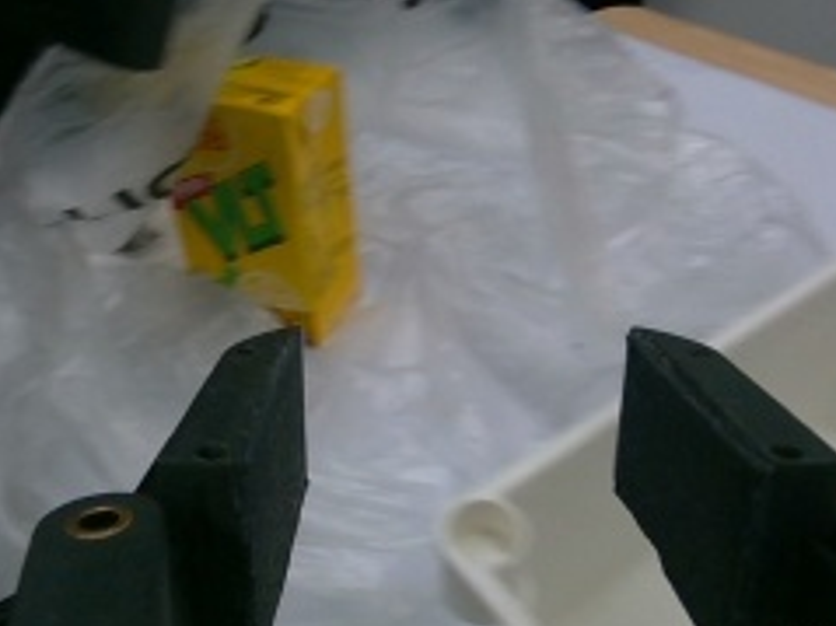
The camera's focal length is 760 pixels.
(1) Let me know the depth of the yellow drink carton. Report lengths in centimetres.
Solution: 28.2 centimeters
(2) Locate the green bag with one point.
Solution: Not in view
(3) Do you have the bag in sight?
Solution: Yes
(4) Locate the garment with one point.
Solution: No garment visible
